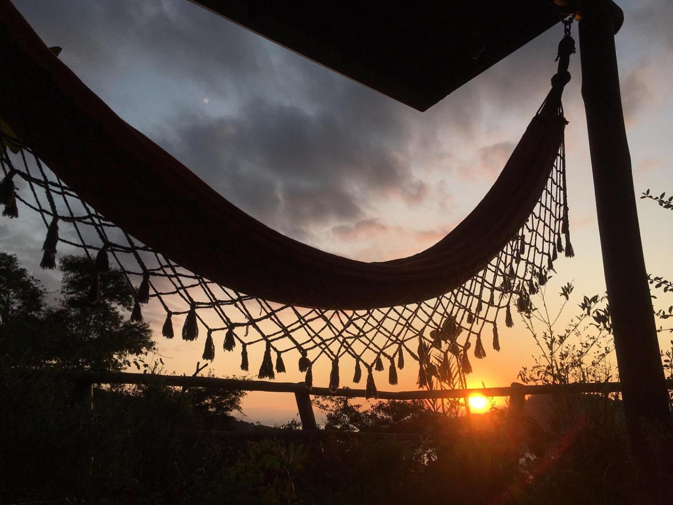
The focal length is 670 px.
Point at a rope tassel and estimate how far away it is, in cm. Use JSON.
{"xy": [50, 246], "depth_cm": 110.9}
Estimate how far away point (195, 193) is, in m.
1.26
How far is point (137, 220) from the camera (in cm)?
127.2
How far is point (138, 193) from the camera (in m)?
1.24
